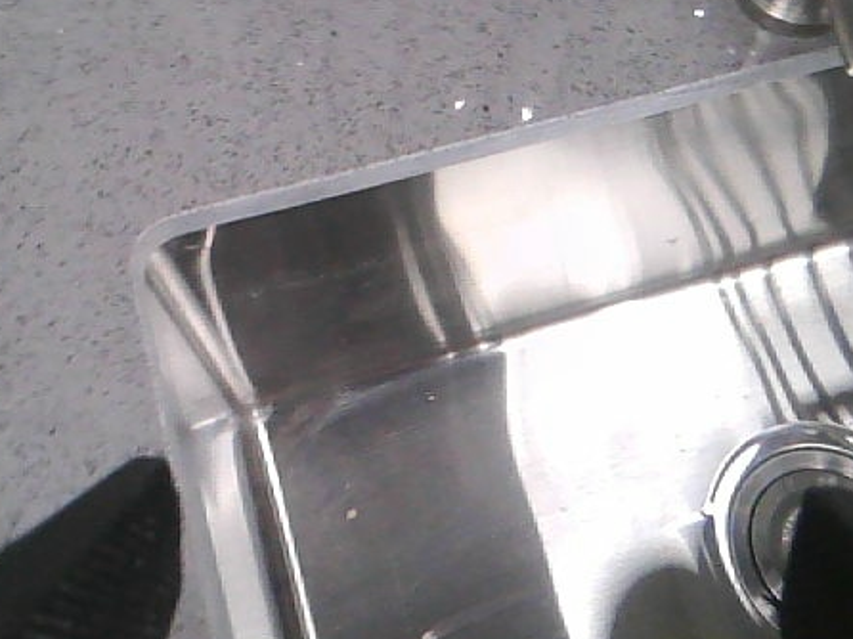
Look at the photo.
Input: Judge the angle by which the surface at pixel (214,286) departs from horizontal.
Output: about 85°
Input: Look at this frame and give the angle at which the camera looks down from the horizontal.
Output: about 67°
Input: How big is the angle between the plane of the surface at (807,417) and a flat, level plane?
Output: about 10°
